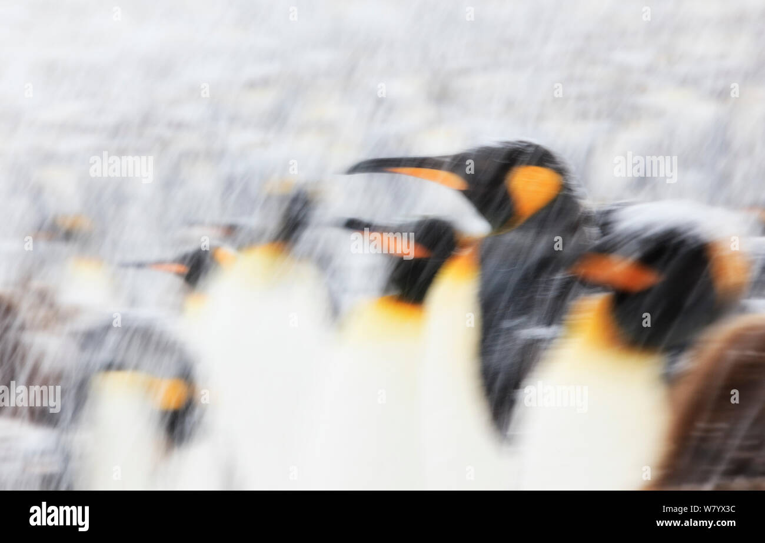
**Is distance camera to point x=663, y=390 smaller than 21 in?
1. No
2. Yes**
1

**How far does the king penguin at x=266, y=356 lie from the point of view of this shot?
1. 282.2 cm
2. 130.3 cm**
2

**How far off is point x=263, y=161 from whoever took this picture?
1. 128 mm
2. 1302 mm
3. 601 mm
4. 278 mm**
2

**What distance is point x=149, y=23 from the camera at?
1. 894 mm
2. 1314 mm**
2

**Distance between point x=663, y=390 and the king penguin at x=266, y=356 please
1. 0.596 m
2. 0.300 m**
1

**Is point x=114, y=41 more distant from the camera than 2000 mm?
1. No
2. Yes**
1

